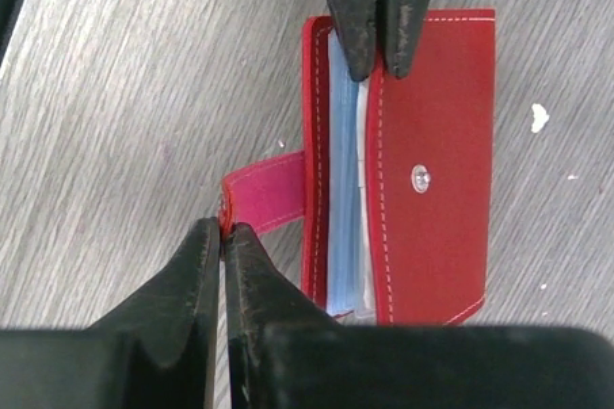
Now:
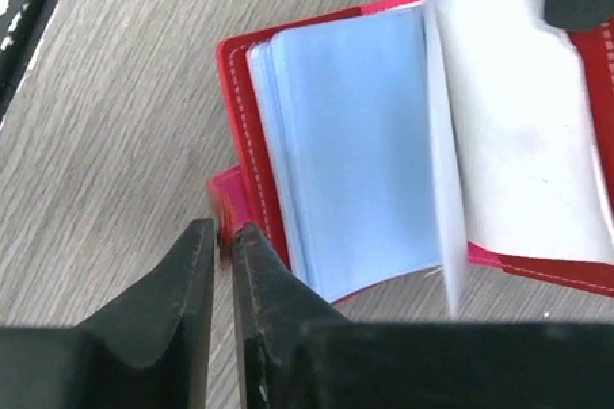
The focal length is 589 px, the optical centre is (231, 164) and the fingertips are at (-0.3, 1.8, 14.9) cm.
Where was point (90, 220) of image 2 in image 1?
[73, 222]
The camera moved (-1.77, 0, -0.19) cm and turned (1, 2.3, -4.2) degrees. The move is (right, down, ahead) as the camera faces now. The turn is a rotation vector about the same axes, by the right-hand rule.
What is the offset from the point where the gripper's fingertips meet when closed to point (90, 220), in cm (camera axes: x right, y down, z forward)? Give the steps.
Same point in image 1: (73, 222)
Lens distortion: small
With the camera's turn undone = (73, 222) rotated by (-1, -2.3, 4.2) degrees = (43, 220)
Parallax in x = 43 − 90 = -47 px
Pixels from centre = 43 − 231 = -188 px
Depth = (focal length × move right − pixels from centre × move ahead) ÷ parallax = (589 × (-1.77) − (-188) × (-0.19)) ÷ (-47) = (-1042.53 − 35.72) ÷ (-47) = -1078.25 ÷ (-47) = 22.9 cm
Right of the camera = (x − centre x) × depth ÷ focal length = (90 − 231) × 22.9 ÷ 589 = -5.5 cm
Down from the camera = (y − centre y) × depth ÷ focal length = (220 − 164) × 22.9 ÷ 589 = 2.2 cm
From the fingertips = (right, down, depth) − fingertips = (-5.5, 2.2, 22.9) − (-0.3, 1.8, 14.9) = (-5.2, 0.4, 8.0) cm
Between the fingers? no
